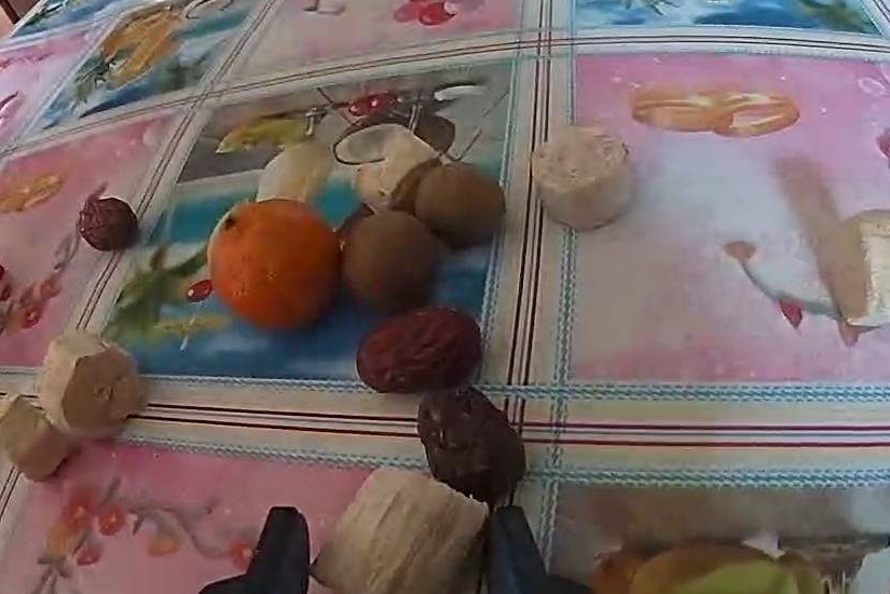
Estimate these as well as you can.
1. If this photo were turned upside down, which would then appear lower in it: the wrinkled dark date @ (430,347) or the brown round fruit @ (388,250)?
the brown round fruit
2. Sliding a ruler held flat across the picture from its top edge downward, which of the wrinkled dark date or the brown round fruit @ (388,250) does the ruler reach first?
the brown round fruit
